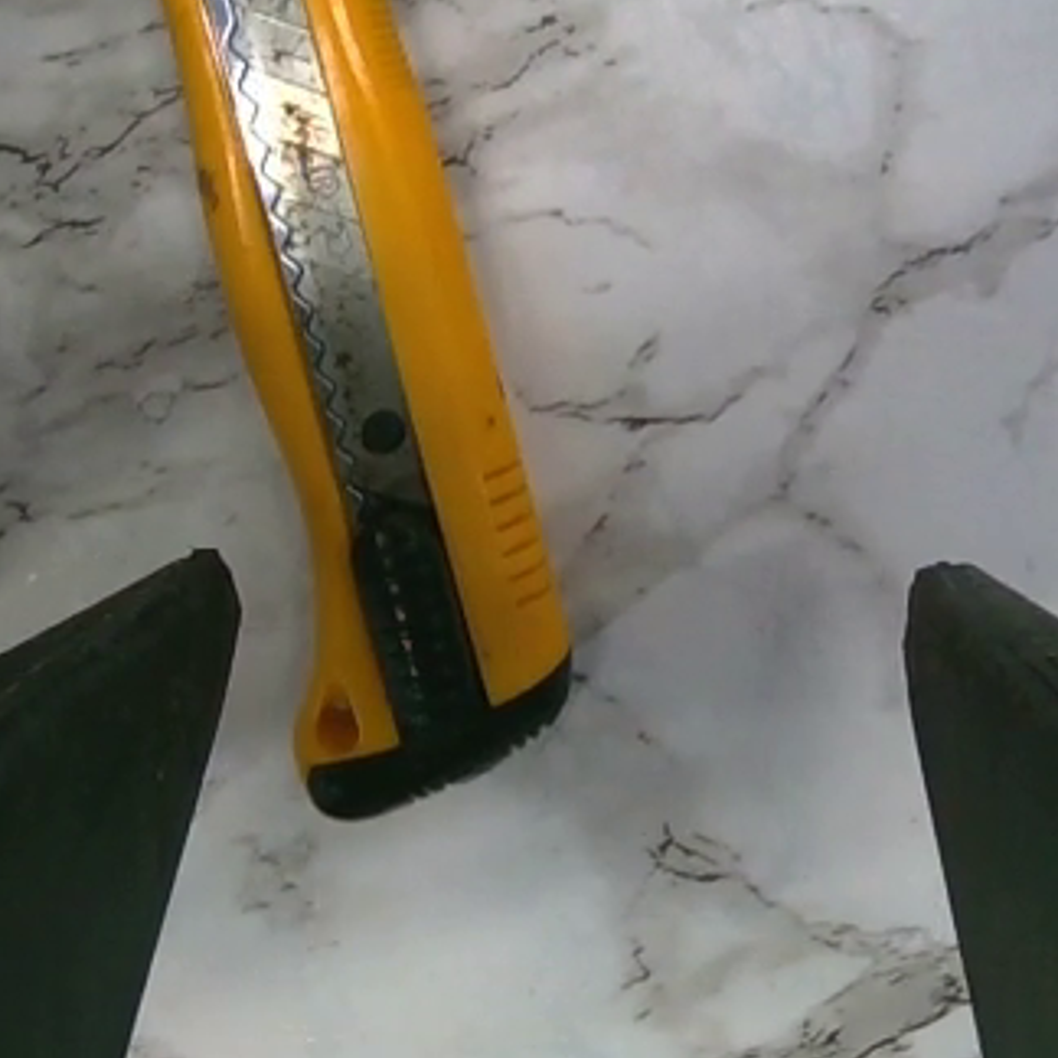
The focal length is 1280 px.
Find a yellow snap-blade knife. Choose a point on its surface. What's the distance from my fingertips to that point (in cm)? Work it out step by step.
Where the fingertips would meet: at (574, 595), depth ≈ 14.9 cm
Yellow snap-blade knife: at (442, 631), depth ≈ 16.4 cm
Forward = object depth - fingertip depth = 16.4 - 14.9 = 1.5 cm
Right of the fingertips ≈ -1.7 cm
Down from the fingertips ≈ 0.7 cm
Total distance = √(forward² + right² + down²) = √(1.5² + (-1.7)² + 0.7²) = 2.4 cm
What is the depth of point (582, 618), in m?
0.18
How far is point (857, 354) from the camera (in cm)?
17.7
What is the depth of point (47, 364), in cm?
17.0
